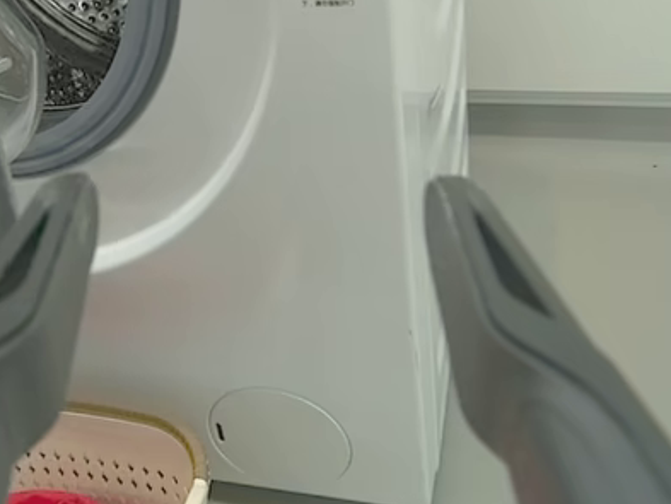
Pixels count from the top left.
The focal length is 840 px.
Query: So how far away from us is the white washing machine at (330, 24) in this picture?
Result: Depth: 0.438 meters.
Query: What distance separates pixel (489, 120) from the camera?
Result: Roughly 1.229 meters.
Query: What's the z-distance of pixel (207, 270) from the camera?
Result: Maybe 0.561 meters.
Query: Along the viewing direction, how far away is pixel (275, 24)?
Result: The depth is 0.447 meters.
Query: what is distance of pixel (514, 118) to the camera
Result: It's about 1.231 meters away.
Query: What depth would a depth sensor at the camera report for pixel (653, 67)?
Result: 1.094 meters.
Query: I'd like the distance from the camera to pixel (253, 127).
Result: It's about 0.486 meters away.
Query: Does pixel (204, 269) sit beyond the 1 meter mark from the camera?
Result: no
